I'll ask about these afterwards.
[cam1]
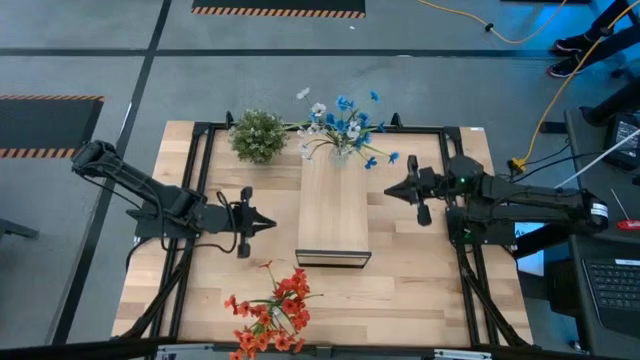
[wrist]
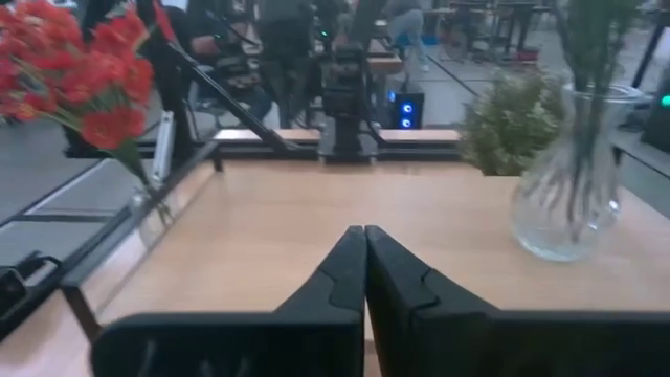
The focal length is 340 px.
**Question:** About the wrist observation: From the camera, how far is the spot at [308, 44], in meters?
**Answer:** about 0.43 m

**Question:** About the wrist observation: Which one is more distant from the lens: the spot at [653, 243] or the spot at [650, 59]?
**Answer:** the spot at [650, 59]

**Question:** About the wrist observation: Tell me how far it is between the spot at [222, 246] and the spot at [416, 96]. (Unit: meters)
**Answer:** about 2.64 m

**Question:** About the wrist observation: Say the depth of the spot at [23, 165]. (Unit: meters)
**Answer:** about 2.86 m

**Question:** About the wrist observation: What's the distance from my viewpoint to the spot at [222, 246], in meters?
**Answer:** about 0.24 m

